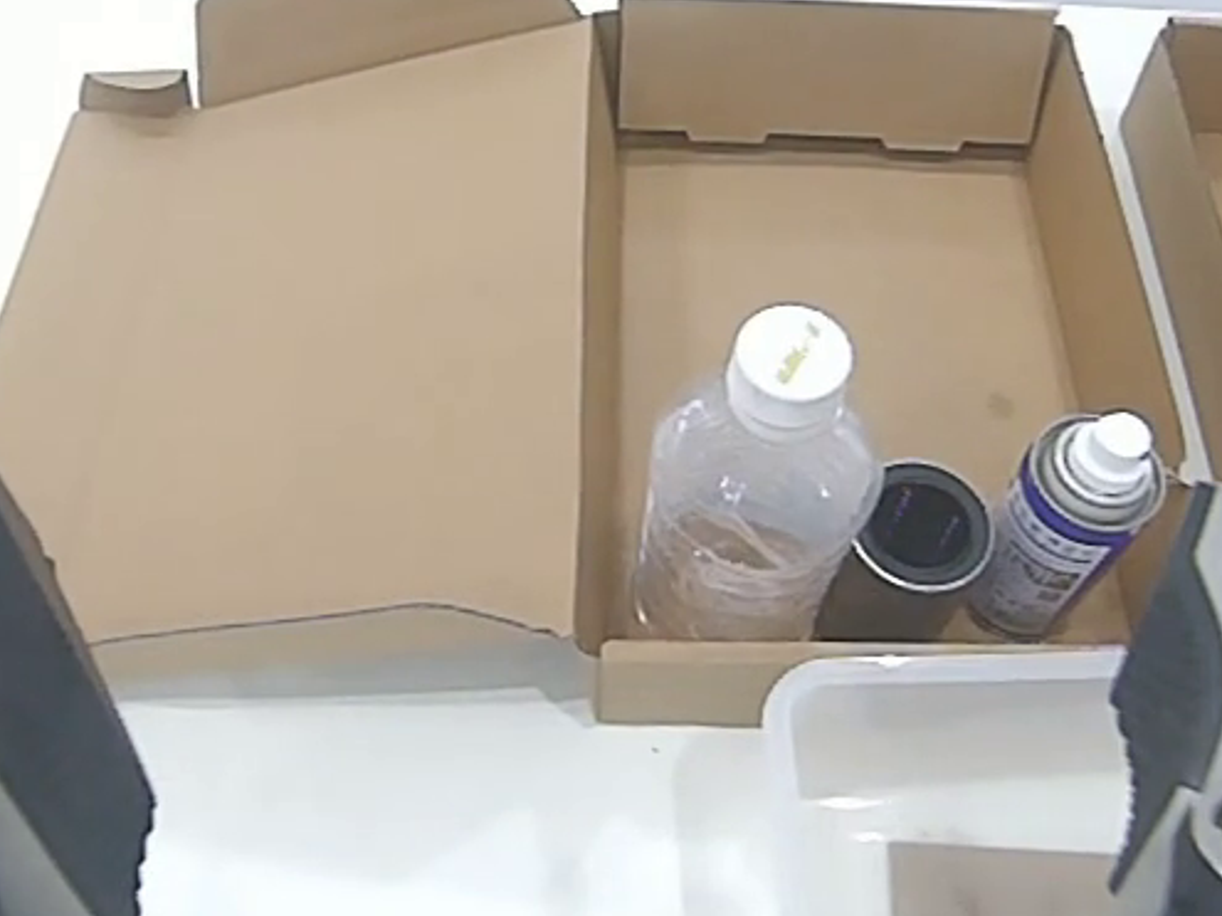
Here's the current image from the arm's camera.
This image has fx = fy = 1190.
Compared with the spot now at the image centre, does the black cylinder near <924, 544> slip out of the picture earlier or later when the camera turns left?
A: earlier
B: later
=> A
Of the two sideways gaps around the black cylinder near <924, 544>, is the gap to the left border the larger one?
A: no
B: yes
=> B
